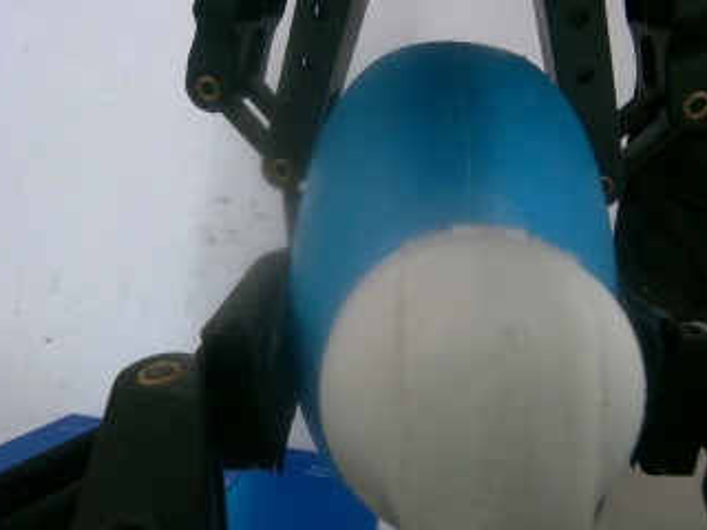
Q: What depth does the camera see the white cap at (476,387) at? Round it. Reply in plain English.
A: The distance between the lens and the white cap at (476,387) is 2 inches.
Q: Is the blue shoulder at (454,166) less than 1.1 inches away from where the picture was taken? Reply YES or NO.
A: NO
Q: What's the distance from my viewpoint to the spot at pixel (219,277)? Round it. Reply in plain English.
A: Along the camera's viewing axis, the spot at pixel (219,277) is 14 inches out.
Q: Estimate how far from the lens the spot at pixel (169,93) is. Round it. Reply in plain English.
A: From the lens, the spot at pixel (169,93) is about 14 inches away.
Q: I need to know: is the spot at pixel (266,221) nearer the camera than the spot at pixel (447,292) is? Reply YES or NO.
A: NO
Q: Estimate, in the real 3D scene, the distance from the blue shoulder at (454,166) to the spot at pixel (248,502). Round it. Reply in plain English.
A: Measured point to point, the blue shoulder at (454,166) and the spot at pixel (248,502) are 11 inches apart.
